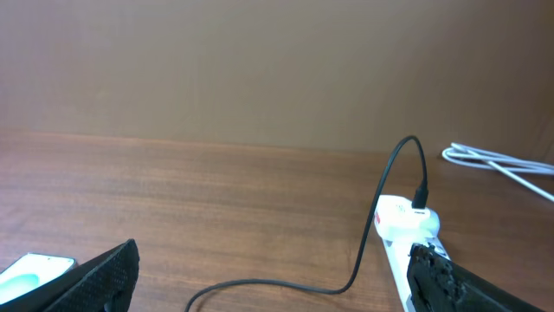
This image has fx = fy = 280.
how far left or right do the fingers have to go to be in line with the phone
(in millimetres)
263mm left
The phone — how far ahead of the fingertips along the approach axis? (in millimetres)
153mm
